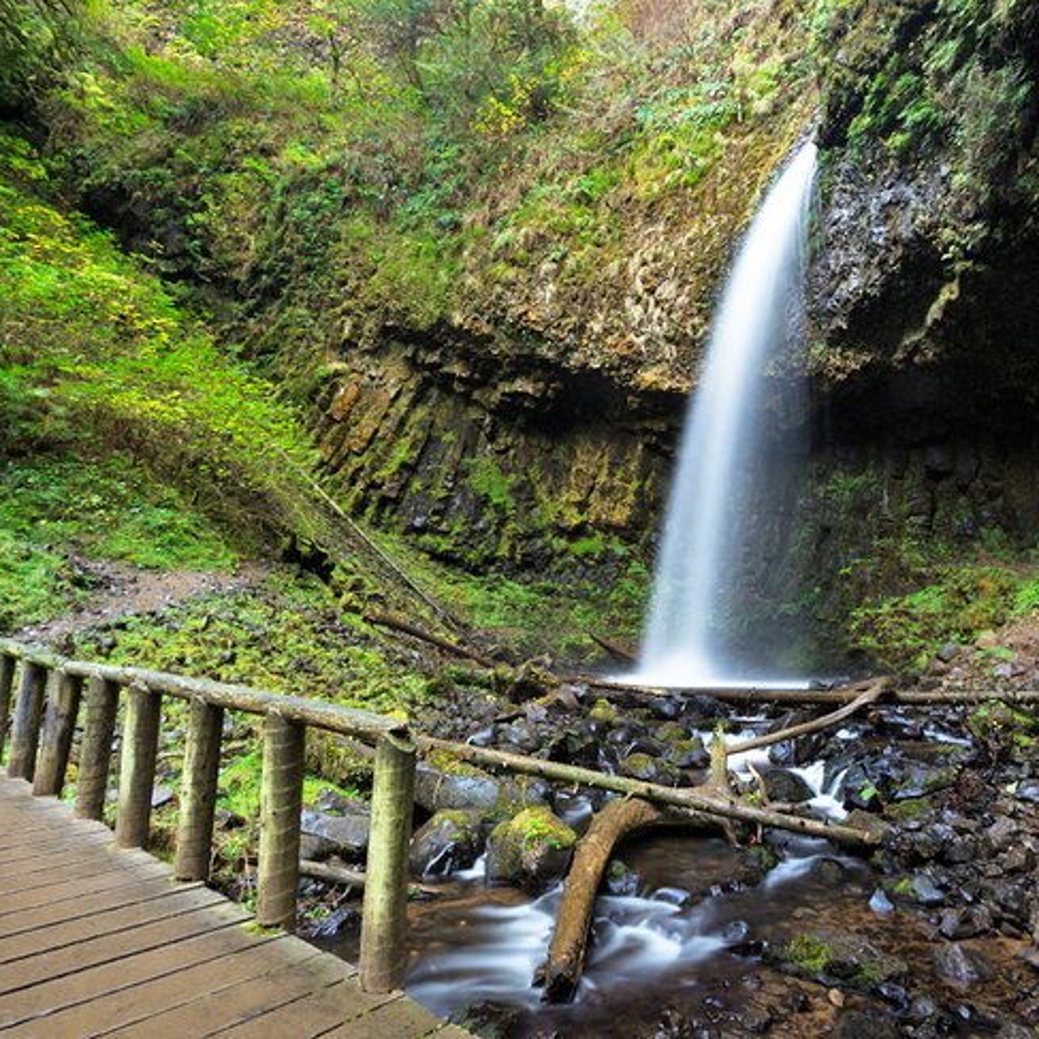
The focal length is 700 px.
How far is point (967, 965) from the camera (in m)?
4.008
